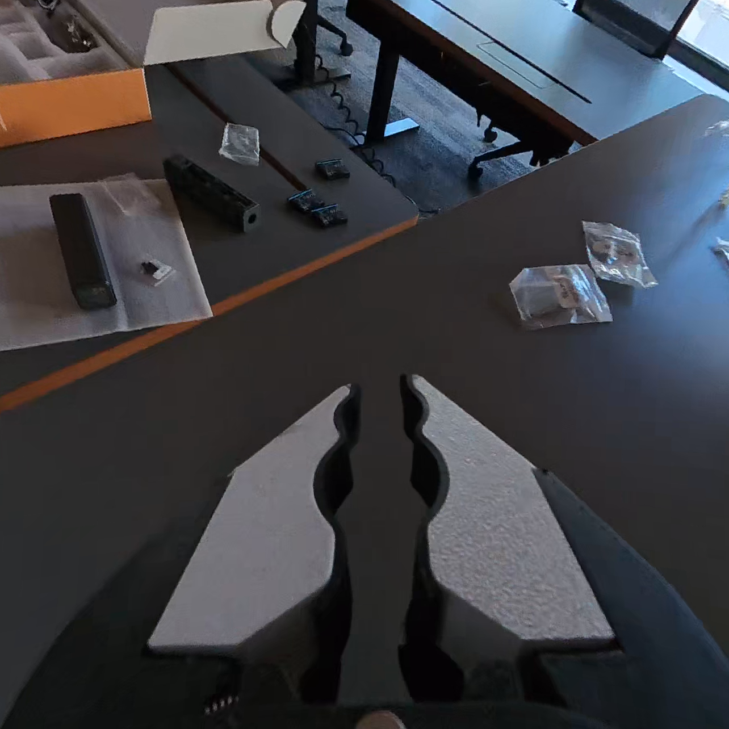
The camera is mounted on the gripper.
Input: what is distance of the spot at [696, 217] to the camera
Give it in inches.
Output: 13.9 inches
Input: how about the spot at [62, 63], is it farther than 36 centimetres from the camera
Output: yes
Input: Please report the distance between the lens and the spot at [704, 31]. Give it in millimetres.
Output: 2774 millimetres
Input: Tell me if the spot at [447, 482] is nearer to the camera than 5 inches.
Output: yes
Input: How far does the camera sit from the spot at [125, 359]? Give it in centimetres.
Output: 20.1 centimetres
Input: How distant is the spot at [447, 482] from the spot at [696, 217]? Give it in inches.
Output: 14.9 inches
